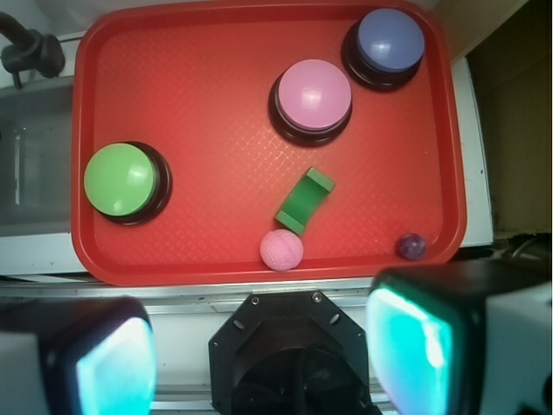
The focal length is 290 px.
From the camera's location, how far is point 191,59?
1.009 ft

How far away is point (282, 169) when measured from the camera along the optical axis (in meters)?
0.30

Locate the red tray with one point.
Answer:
(208, 95)

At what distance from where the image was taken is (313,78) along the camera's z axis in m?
0.28

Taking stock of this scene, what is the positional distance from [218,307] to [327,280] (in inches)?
4.56

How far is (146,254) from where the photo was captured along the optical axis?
0.956ft

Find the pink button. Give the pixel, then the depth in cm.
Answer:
[313, 95], 27.6 cm

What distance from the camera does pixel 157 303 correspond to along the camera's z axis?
295mm

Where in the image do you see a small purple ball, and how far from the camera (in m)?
(411,246), 0.278 m

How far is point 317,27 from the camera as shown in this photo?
0.31 meters

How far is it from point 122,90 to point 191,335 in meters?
0.27

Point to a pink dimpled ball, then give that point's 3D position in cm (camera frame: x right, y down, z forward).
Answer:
(282,249), at (1.9, 3.6, 27.1)

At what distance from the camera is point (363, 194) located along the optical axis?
298 mm

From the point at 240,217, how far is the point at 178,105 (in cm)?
13.7

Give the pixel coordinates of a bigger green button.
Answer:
(122, 180)

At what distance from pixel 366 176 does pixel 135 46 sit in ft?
0.96

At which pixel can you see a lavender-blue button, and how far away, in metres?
(390, 41), 0.273 metres

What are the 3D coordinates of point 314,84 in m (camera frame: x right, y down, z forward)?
(0.051, -0.125, 0.277)

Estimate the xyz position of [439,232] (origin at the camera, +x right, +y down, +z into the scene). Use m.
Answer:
(0.189, 0.022, 0.296)

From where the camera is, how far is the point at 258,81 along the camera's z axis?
308mm
